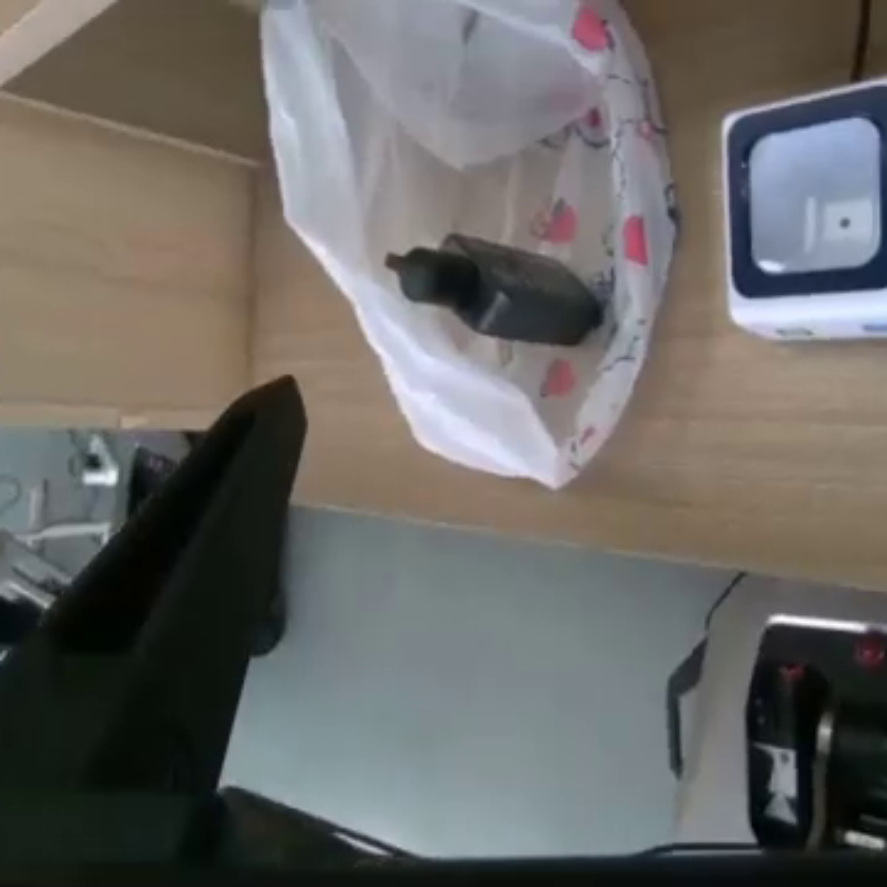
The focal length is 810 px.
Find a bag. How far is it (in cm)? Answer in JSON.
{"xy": [464, 109], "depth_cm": 56.4}
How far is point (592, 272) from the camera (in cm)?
53.6
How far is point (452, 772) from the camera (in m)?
1.654
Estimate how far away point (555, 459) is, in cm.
47.1
